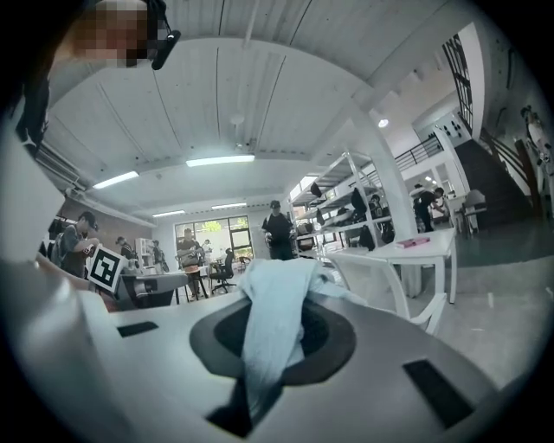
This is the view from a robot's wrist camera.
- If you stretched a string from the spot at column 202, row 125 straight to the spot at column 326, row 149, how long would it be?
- 2.33 m
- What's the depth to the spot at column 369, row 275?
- 0.46 m
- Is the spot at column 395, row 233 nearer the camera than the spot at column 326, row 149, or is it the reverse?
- the spot at column 395, row 233
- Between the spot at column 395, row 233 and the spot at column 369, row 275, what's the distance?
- 1.39 m
